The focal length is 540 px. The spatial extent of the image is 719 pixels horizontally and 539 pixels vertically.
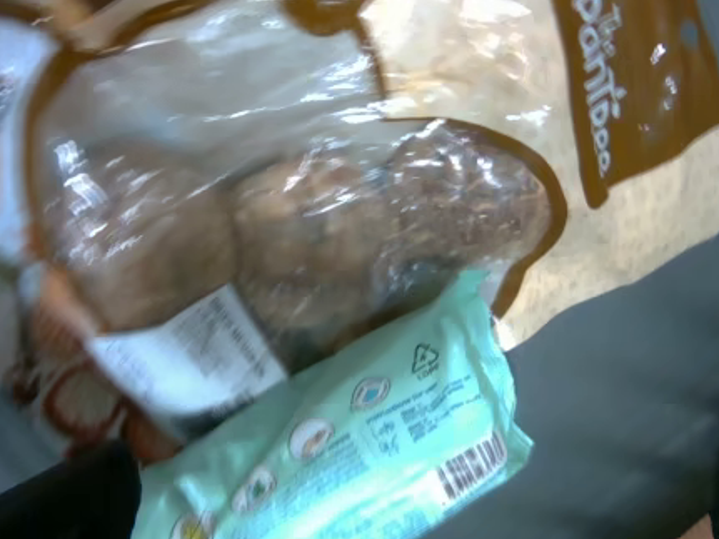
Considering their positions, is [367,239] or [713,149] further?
[713,149]

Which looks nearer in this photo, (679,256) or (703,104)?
(703,104)

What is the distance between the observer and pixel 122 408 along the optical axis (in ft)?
0.495

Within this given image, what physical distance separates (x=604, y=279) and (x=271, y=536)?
0.135 m

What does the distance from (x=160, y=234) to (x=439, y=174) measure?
0.075 metres

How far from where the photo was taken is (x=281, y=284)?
151 mm

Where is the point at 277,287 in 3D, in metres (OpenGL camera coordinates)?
(-0.022, -0.005, -0.150)

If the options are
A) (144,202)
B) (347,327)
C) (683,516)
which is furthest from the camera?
(683,516)

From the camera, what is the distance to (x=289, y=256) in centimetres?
14.9

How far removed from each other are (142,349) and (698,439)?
0.662ft

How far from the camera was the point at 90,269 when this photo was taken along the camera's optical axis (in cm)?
13.5

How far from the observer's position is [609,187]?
16.3 cm

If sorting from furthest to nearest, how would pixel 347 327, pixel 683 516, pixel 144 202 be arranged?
pixel 683 516, pixel 347 327, pixel 144 202

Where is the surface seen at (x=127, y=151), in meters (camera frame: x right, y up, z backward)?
(-0.055, 0.028, -0.135)

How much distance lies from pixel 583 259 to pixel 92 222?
5.66 inches

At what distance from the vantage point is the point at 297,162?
0.479 feet

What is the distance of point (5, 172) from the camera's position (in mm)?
126

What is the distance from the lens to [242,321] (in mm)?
148

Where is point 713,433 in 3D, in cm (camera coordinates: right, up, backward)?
(14.0, -6.5, -19.9)

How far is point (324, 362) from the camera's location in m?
0.156

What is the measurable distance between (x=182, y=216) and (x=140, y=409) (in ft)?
0.177

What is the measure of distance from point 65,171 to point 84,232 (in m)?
0.014
